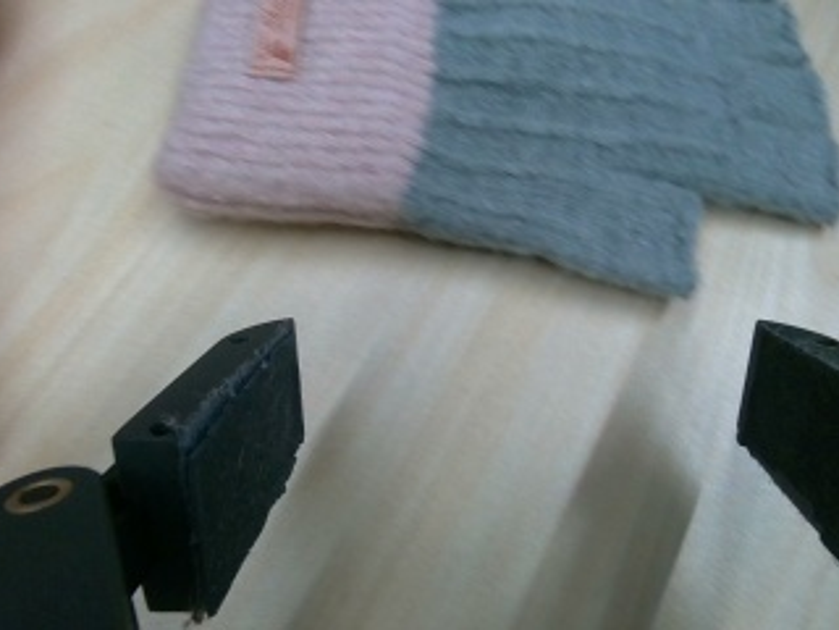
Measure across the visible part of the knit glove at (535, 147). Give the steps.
Real size ≈ 15.6 cm
Edge pixels: (163, 147), (835, 147)
Apparent size = 835 − 163 = 672 px
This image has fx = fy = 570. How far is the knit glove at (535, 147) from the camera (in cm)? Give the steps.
Depth = focal length × real size / apparent size = 570 × 15.6 / 672 = 13.2 cm
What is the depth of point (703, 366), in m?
0.122
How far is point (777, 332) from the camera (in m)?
0.085
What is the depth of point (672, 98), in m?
0.137
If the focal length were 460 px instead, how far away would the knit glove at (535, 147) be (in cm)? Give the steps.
Depth = focal length × real size / apparent size = 460 × 15.6 / 672 = 10.7 cm
